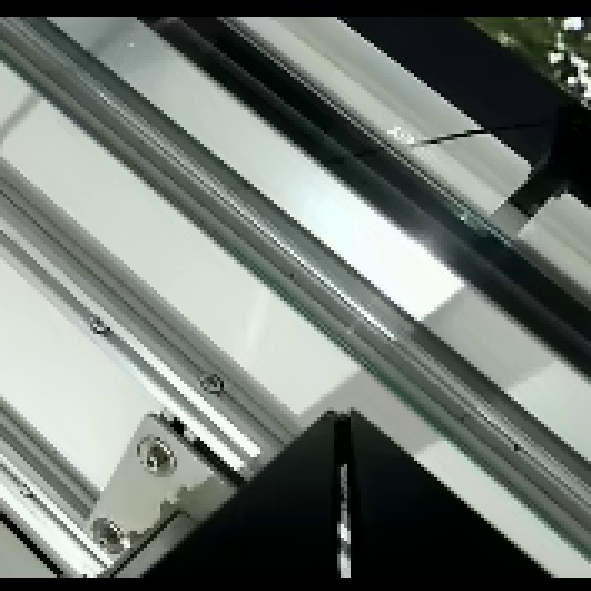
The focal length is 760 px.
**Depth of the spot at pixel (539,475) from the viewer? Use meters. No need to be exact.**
around 0.30 m

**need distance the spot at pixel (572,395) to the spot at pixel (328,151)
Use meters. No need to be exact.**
around 0.13 m

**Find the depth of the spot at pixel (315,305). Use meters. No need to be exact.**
around 0.31 m

